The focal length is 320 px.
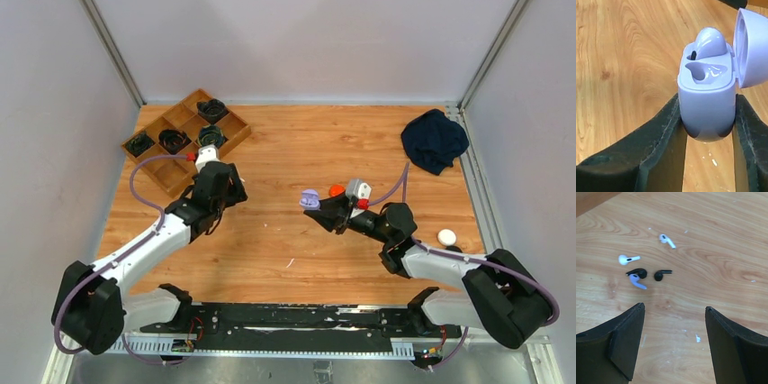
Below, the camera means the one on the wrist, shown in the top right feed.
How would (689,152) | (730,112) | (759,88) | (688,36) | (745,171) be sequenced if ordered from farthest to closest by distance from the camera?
(688,36)
(759,88)
(689,152)
(730,112)
(745,171)

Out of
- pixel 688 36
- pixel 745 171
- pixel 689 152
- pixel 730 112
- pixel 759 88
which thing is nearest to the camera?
pixel 745 171

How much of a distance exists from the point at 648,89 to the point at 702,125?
317mm

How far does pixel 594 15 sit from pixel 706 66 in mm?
475

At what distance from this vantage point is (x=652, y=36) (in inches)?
19.60

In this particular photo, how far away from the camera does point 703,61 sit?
0.119m

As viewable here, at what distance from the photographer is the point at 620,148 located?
3.54 inches

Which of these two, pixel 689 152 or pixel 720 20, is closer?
pixel 689 152

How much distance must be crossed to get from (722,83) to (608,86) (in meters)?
0.344

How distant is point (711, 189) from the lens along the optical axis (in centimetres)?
32.3

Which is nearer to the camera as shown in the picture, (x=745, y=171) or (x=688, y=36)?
(x=745, y=171)

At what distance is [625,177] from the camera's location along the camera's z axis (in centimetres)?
5.6

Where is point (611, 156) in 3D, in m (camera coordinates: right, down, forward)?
(-0.014, 0.015, 0.082)

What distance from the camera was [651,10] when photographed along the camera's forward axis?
1.800 ft

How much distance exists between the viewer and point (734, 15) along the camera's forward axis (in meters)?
0.520

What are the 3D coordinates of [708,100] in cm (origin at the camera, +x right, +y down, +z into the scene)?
(1.2, 0.1, 10.3)

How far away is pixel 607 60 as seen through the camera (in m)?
0.471

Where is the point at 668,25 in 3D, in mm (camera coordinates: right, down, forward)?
(-5, -115, 515)

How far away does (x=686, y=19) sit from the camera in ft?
1.717

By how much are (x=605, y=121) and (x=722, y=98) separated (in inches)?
12.08

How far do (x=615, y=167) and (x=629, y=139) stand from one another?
0.025 metres

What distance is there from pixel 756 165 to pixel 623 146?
38 millimetres
